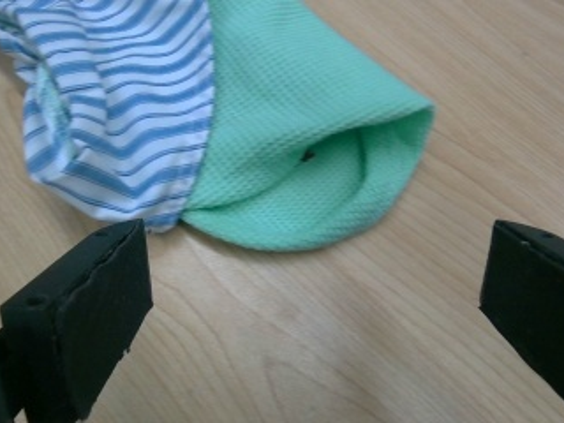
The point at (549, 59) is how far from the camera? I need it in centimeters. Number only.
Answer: 21.0
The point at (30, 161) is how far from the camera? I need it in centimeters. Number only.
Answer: 12.1
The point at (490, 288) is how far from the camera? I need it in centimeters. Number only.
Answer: 9.1
